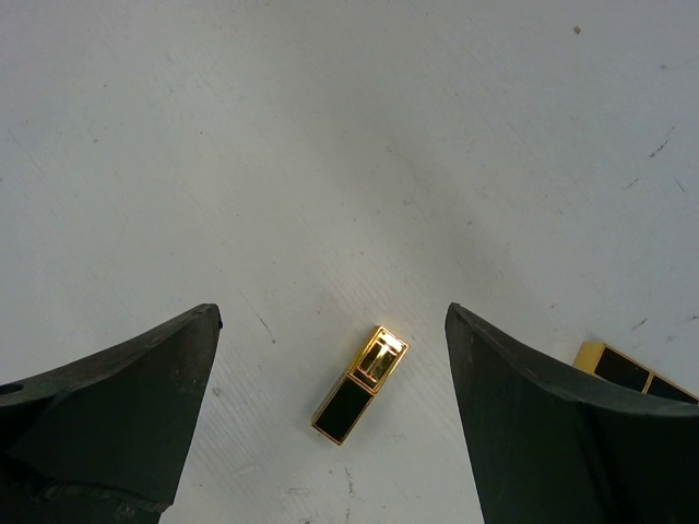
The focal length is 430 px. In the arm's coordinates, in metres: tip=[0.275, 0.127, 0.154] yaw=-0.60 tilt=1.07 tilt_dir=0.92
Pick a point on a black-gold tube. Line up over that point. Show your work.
Black-gold tube: pixel (360, 385)
Going straight down, the gripper lands at: (322, 329)
Error right in the image ≈ 0.024 m
Error up in the image ≈ -0.035 m
Image right, in the arm's axes = (cos(yaw), sin(yaw)) = (cos(-0.60), sin(-0.60)) = (0.825, -0.565)
Image up, in the arm's axes = (-sin(yaw), cos(yaw)) = (0.565, 0.825)
Move = error right × image right + error up × image up = 0.024 × (0.825, -0.565) + (-0.035) × (0.565, 0.825) = (0.000, -0.042) m
Goal = tip + move = (0.275, 0.127) + (0.000, -0.042) = (0.275, 0.085) m
Distance to move = √(0.000² + (-0.042)²) = 0.042 m
Lined up before moving (within 0.02 m)? 0.042 ≥ 0.02, so no
